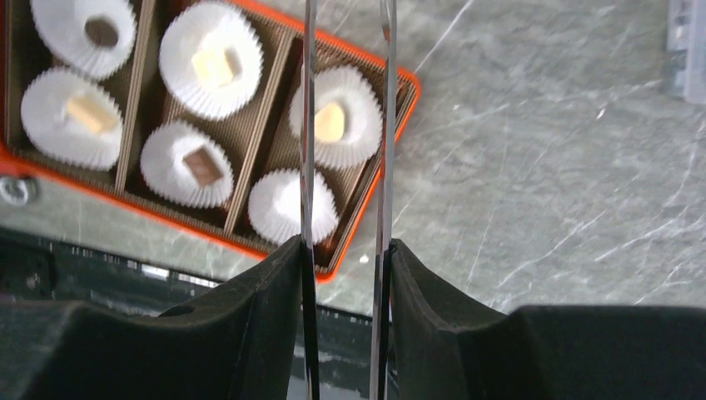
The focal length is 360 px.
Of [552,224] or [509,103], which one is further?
[552,224]

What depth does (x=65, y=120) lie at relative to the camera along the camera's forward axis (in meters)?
0.335

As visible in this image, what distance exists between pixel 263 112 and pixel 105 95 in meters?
0.153

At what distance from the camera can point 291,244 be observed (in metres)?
0.132

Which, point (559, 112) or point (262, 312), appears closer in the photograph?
point (262, 312)

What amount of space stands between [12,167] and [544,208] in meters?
0.538

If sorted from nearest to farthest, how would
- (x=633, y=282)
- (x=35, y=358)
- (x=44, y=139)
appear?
(x=35, y=358), (x=44, y=139), (x=633, y=282)

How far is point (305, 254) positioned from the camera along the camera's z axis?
14.0 centimetres

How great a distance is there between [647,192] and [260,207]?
1.235ft

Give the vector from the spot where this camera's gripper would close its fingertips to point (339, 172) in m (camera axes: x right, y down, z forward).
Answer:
(-0.013, -0.043, 0.183)

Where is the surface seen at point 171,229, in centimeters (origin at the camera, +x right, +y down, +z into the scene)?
(-20.6, 3.4, 39.3)

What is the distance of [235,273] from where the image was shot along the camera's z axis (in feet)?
1.353

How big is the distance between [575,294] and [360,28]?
35.8 centimetres

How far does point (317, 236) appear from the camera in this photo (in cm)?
35.2

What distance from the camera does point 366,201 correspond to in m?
0.306

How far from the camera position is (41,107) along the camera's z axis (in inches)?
12.57

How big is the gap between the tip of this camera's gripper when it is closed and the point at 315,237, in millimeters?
208

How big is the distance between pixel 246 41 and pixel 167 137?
0.115 metres

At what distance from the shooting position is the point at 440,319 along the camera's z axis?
0.067 m

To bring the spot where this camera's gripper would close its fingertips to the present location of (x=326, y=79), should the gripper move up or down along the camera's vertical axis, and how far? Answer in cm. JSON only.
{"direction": "up", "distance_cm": 11.6}

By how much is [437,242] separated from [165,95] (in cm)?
29.6

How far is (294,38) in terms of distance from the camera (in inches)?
10.56

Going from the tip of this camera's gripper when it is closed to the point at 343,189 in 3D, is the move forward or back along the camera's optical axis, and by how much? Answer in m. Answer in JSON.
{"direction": "forward", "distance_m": 0.193}

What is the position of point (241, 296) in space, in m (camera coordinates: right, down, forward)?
(-0.027, 0.023, 0.084)

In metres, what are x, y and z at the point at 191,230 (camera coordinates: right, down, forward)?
(-0.153, 0.029, 0.328)

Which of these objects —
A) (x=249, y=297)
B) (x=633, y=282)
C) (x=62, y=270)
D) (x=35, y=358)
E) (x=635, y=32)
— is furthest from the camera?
(x=62, y=270)

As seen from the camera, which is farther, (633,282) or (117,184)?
(633,282)
